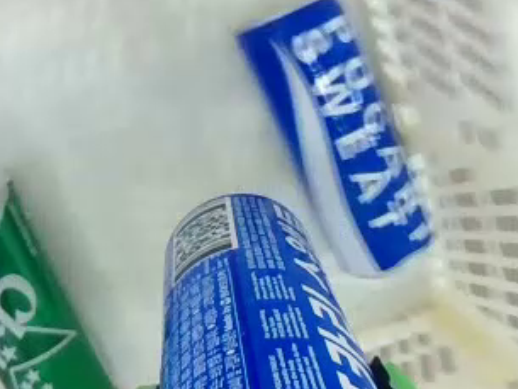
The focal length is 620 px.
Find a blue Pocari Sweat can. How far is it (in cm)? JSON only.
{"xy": [304, 56], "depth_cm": 25.1}
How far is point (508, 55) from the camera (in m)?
0.185
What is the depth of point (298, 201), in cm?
32.3
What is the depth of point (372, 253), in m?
0.280
